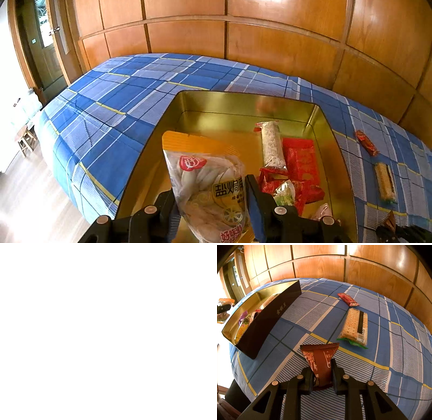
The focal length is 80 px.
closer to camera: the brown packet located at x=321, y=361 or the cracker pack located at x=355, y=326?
brown packet
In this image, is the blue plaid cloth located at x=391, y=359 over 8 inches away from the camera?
no
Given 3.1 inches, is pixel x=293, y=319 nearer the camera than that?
no
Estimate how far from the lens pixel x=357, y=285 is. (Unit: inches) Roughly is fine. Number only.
14
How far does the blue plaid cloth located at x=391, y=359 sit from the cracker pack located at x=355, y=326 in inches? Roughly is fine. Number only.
4
